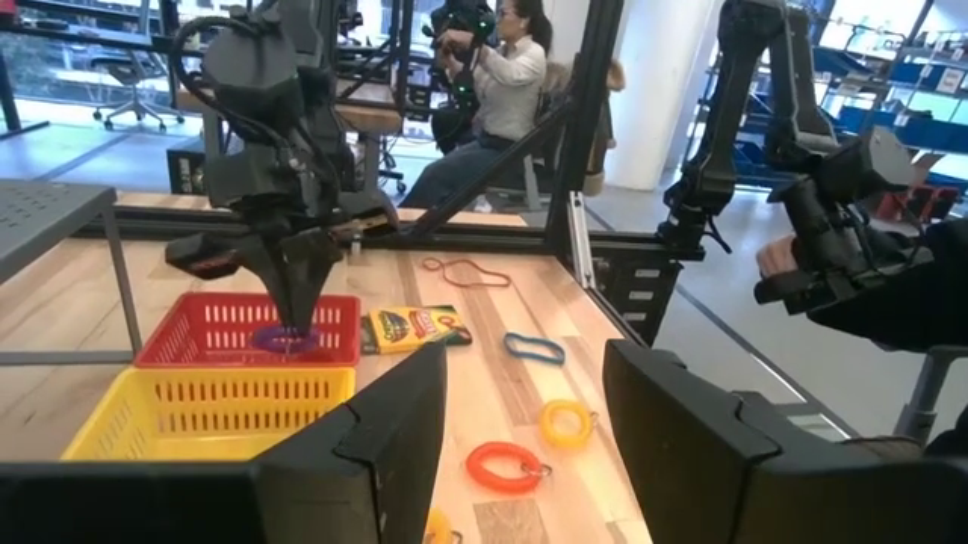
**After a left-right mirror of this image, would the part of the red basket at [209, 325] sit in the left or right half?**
right

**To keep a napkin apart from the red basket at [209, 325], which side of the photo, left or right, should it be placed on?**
right

